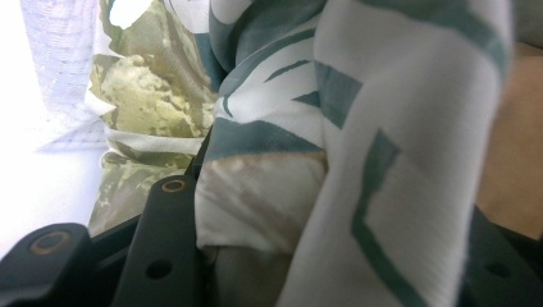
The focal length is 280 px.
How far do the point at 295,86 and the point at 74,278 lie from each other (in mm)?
65

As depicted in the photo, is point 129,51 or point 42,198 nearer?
point 129,51

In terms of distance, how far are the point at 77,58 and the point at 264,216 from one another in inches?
6.59

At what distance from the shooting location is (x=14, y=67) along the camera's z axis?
0.522 feet

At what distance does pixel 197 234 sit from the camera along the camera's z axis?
6.2 cm

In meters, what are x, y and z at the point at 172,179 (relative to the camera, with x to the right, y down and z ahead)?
(-0.030, 0.008, 0.085)

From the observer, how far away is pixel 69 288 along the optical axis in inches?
2.08

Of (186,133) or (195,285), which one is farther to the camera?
(186,133)

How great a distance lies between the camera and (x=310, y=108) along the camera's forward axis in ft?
0.228

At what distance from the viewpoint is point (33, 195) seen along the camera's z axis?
169 mm

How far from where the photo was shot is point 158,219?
0.217 feet

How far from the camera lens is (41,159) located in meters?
0.167

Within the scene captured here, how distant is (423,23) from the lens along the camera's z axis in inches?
2.31

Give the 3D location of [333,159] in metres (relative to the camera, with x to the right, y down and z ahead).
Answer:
(0.013, 0.001, 0.061)

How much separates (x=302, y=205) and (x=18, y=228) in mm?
198

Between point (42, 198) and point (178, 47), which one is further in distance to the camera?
point (42, 198)

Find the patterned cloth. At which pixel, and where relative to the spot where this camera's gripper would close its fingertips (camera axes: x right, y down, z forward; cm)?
(333,159), offset (0.4, -0.1, -5.1)
